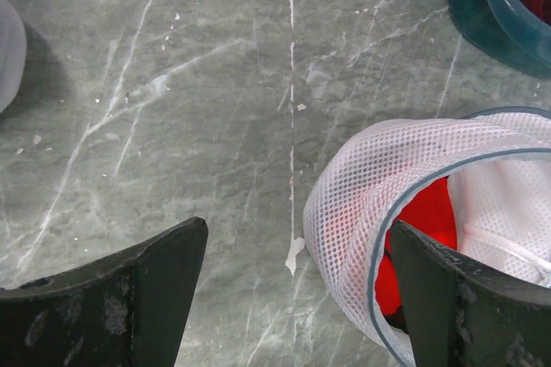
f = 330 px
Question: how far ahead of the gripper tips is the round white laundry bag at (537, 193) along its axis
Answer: 6.5 cm.

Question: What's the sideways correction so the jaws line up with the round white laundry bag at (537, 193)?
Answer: Right by 16.8 cm.

